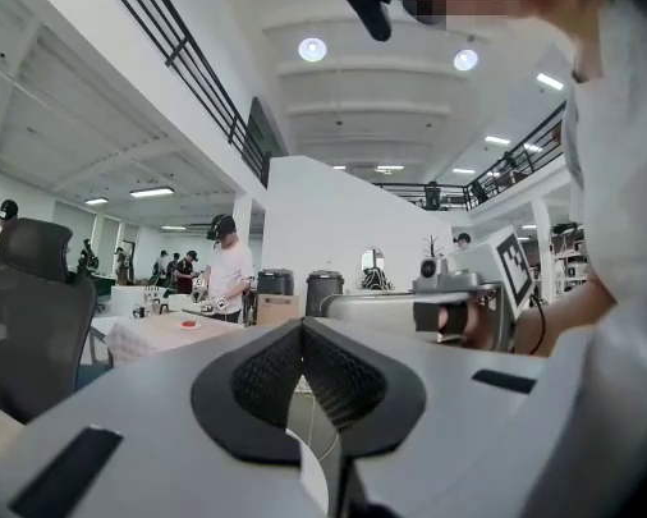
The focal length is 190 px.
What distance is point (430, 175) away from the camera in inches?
260.34

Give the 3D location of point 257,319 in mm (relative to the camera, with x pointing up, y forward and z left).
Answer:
(-888, 2655, 928)

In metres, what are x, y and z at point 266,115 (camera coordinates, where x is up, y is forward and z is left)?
(3.502, 3.769, 1.344)

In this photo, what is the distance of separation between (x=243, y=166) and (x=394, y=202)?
3041 millimetres

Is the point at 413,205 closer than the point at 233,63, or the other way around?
the point at 233,63

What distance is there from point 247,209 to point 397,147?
5.83 meters

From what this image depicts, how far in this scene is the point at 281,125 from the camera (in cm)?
437.7

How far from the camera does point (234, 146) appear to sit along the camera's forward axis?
267.0cm

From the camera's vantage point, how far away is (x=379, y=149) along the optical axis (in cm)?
618.1

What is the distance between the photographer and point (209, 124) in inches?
68.23

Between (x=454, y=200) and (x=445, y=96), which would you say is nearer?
(x=445, y=96)

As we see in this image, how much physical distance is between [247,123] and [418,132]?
17.607 ft

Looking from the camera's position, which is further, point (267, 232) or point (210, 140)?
point (267, 232)

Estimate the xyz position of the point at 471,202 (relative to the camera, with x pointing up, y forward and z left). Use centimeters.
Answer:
(162.4, 528.8, -478.8)

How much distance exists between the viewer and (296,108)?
4316 mm

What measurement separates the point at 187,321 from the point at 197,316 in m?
0.18

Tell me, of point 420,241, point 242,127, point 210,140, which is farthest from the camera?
point 420,241

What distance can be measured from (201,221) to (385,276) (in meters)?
4.95

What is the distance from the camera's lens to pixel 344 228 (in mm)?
3715

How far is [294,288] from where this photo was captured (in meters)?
3.50

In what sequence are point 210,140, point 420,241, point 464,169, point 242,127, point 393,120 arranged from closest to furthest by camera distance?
point 210,140, point 242,127, point 420,241, point 393,120, point 464,169

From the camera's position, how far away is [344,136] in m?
5.49

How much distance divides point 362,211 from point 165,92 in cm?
360.5
